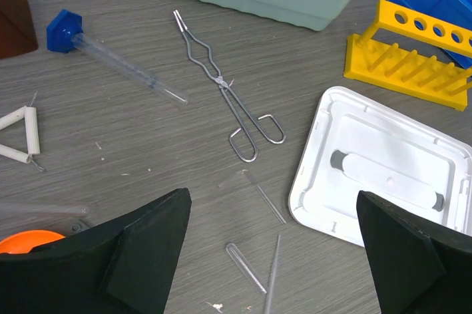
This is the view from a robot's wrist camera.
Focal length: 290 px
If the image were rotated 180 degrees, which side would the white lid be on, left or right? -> left
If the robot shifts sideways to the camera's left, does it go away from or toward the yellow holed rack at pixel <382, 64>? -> away from
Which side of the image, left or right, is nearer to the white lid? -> right
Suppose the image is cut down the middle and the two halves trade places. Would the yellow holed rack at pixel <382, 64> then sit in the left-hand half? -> yes
